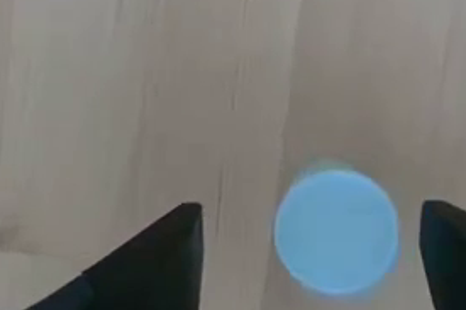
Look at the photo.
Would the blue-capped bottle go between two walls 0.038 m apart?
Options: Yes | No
Yes
